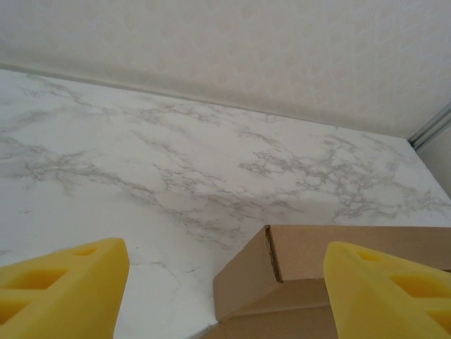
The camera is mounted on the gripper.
Homework: in the wrist camera image, how far above or below the gripper axis is the box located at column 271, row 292, in cm? No need to be exact. 14 down
Which direction and how far sideways to align the fingertips with the box, in cm? No need to be exact. 4 to the right
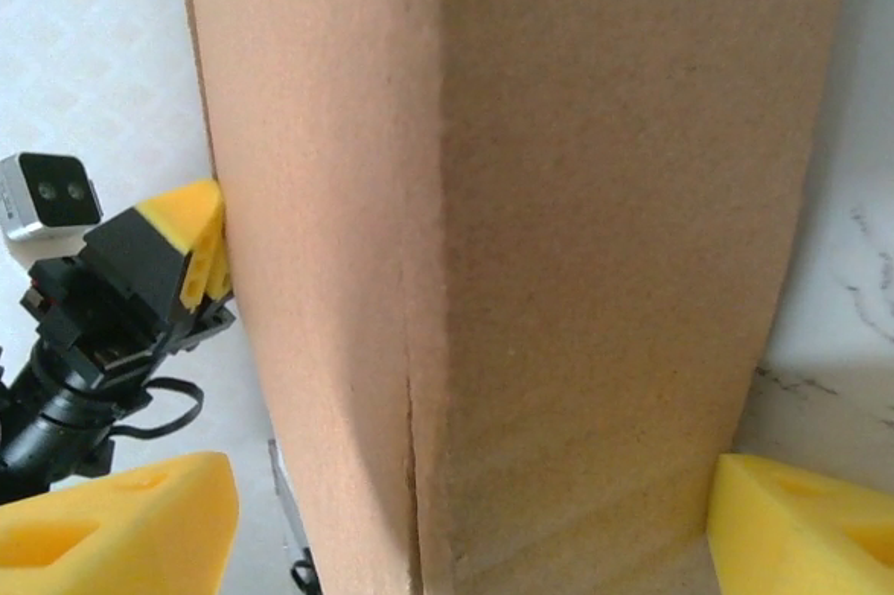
Homework: in the wrist camera image, how far above or below the gripper axis is the cardboard located at column 514, row 111, in cm? No need to be exact. 6 up
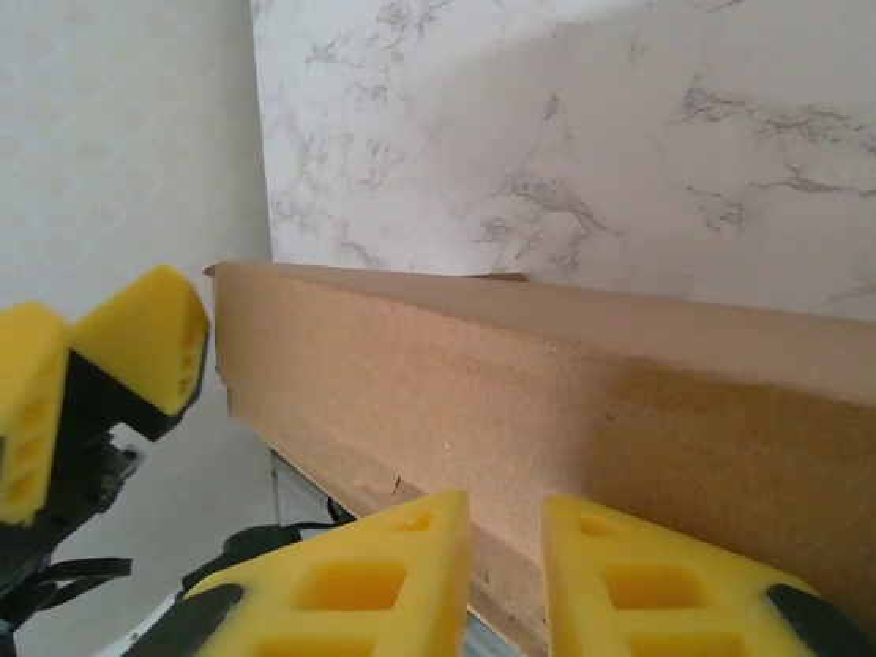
Homework: in the wrist camera image, how far above or below the gripper axis is the cardboard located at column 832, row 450, in cm? No need to be exact. 3 up
